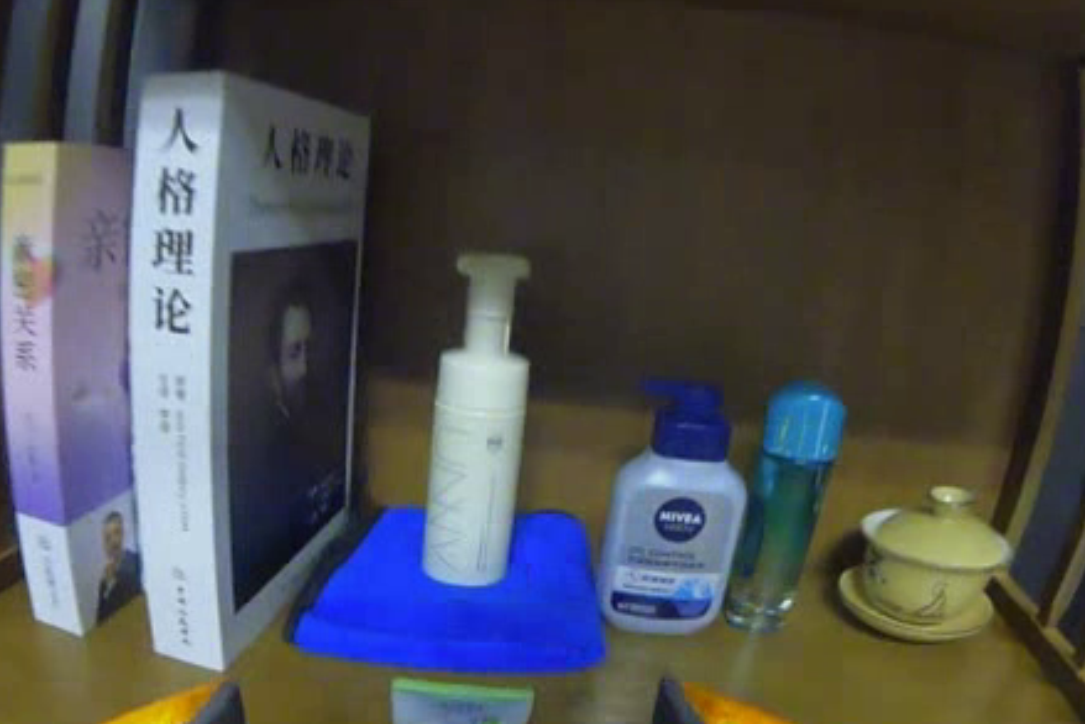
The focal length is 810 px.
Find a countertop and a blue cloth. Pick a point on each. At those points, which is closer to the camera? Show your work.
Countertop: at (992, 707), depth ≈ 29.0 cm
Blue cloth: at (451, 599), depth ≈ 35.4 cm
Compare the depths: 29.0 < 35.4
Closer: countertop
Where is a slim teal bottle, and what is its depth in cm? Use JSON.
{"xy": [784, 505], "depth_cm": 35.7}
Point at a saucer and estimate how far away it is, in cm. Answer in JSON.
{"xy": [918, 623], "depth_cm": 34.7}
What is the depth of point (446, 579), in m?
0.38
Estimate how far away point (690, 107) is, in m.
0.42
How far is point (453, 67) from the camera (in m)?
0.44
